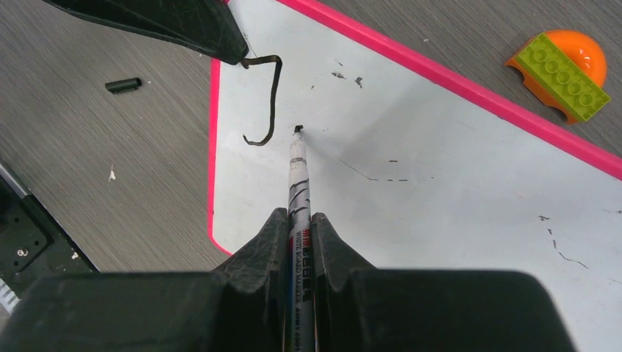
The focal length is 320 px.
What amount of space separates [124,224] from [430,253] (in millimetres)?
372

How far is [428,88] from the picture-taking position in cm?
13.0

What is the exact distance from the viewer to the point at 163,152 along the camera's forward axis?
15.58 inches

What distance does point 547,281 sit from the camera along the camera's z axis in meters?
0.178

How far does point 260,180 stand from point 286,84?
0.282ft

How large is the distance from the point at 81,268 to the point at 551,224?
1.623ft

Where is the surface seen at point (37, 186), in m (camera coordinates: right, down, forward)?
(-0.355, 0.009, 0.413)

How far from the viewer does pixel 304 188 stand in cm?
14.3

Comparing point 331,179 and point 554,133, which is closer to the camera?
point 554,133

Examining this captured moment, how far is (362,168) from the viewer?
17.6 centimetres

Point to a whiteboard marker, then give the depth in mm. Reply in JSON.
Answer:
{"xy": [298, 169], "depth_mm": 150}

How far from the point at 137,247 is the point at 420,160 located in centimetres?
38.0

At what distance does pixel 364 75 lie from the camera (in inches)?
5.45

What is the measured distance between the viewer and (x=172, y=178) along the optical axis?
396 millimetres

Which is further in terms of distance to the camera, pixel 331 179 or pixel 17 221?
pixel 17 221

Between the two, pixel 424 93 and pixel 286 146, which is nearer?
pixel 424 93

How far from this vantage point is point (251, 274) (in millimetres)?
77

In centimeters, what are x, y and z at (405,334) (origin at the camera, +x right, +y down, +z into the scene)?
(0.9, 1.5, 3.0)
